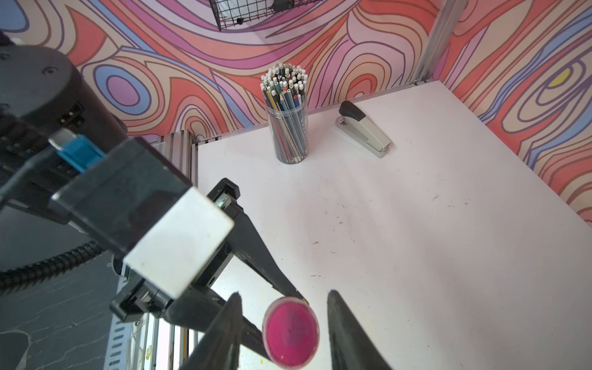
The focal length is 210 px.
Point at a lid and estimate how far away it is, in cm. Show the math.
Location: (290, 332)
Edge pixels: (262, 333), (319, 333)
Size in the image = 319 − 262 = 57 px
Real size ≈ 3.2 cm
Depth = focal length × real size ÷ size in the image = 210 × 3.2 ÷ 57 = 11.8 cm
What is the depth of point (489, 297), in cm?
33.0
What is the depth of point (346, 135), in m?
0.530
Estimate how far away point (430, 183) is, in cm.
43.9
